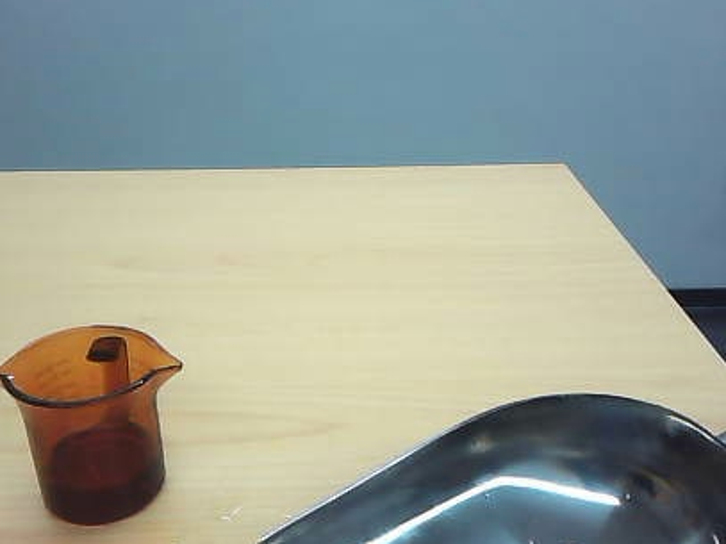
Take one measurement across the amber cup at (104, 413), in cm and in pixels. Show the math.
Actual size ≈ 8.1 cm
Edge pixels: (67, 328), (145, 507)
Apparent size = √((145 − 67)² + (507 − 328)²) = 195 px
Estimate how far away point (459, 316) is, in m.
0.47
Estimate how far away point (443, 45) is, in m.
1.75
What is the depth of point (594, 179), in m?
1.93
